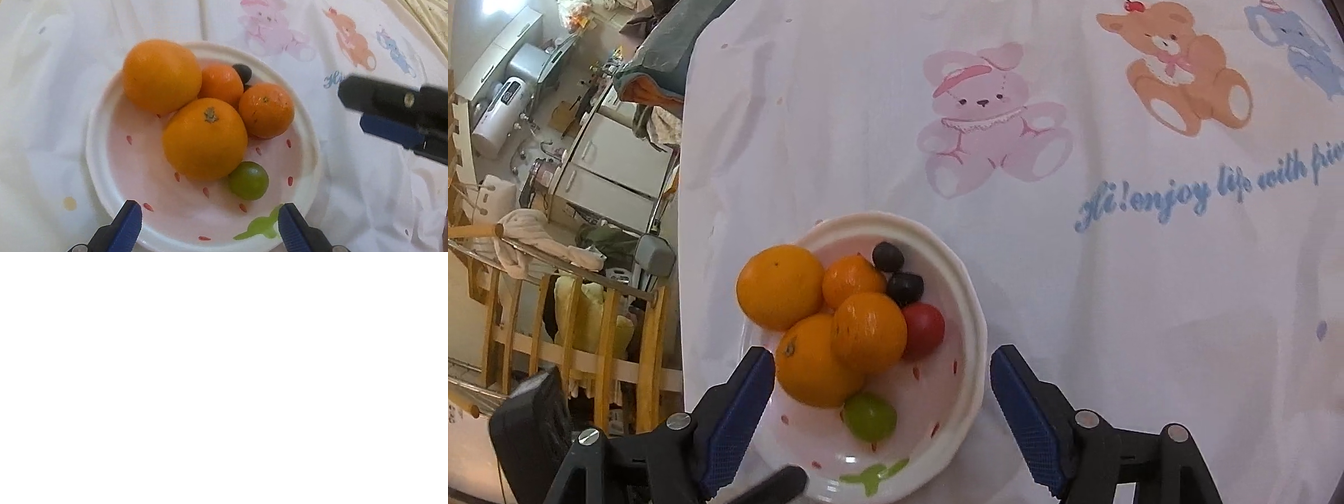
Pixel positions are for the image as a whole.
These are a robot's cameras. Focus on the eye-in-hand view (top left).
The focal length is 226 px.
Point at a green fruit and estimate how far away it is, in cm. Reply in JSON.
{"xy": [248, 181], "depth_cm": 17.1}
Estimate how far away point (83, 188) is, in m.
0.144
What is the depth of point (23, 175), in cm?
12.4
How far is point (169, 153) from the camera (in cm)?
16.1
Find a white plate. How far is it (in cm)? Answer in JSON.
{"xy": [105, 175], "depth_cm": 14.9}
